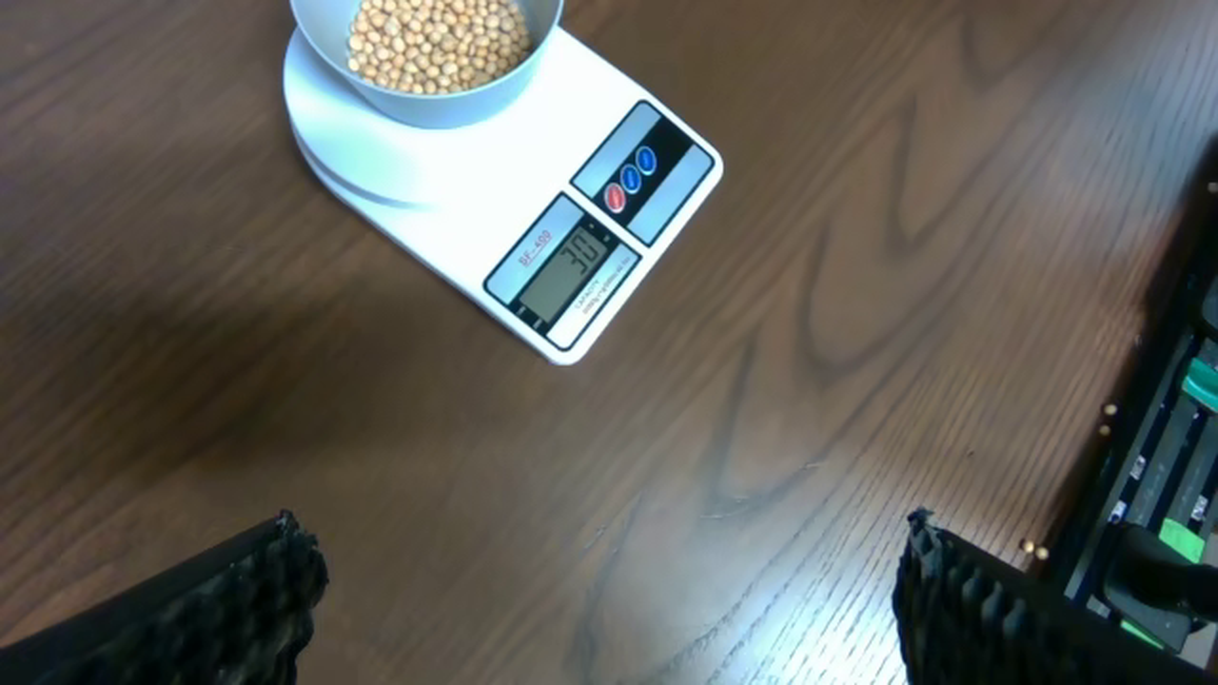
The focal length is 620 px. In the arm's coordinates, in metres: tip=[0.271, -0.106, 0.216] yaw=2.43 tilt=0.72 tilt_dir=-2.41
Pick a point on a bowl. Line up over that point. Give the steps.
Bowl: pixel (450, 111)
Going straight down, the gripper lands at: (561, 521)
Gap right in the picture: about -0.057 m
Gap up in the picture: about 0.179 m
Picture right, in the arm's axes = (cos(yaw), sin(yaw)) = (cos(2.43), sin(2.43)) = (-0.757, 0.653)
Picture up, in the arm's axes = (-sin(yaw), cos(yaw)) = (-0.653, -0.757)
Move = gap right * picture right + gap up * picture up = -0.057 * (-0.757, 0.653) + 0.179 * (-0.653, -0.757) = (-0.074, -0.173) m
New position = tip + move = (0.271, -0.106) + (-0.074, -0.173) = (0.197, -0.279) m
Distance to move = sqrt((-0.074)^2 + (-0.173)^2) = 0.188 m
Lined up to begin with (within 0.02 m)? 0.188 >= 0.02, so no
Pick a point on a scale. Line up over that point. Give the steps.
Scale: pixel (539, 200)
Going straight down, the gripper lands at: (561, 521)
Gap right in the picture: about -0.016 m
Gap up in the picture: about 0.161 m
Picture right, in the arm's axes = (cos(yaw), sin(yaw)) = (cos(2.43), sin(2.43)) = (-0.757, 0.653)
Picture up, in the arm's axes = (-sin(yaw), cos(yaw)) = (-0.653, -0.757)
Move = gap right * picture right + gap up * picture up = -0.016 * (-0.757, 0.653) + 0.161 * (-0.653, -0.757) = (-0.093, -0.132) m
New position = tip + move = (0.271, -0.106) + (-0.093, -0.132) = (0.178, -0.238) m
Distance to move = sqrt((-0.093)^2 + (-0.132)^2) = 0.161 m
Lined up to begin with (within 0.02 m)? 0.161 >= 0.02, so no
